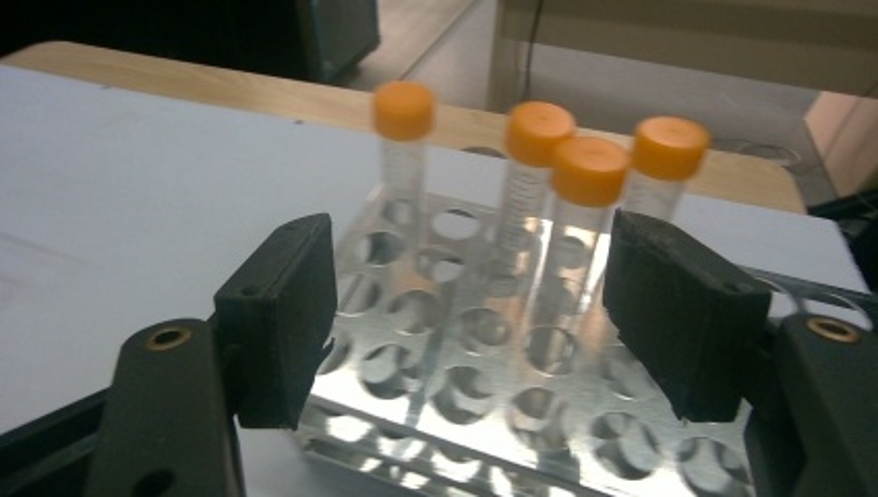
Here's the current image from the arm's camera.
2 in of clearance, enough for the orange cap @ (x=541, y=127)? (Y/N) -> Y
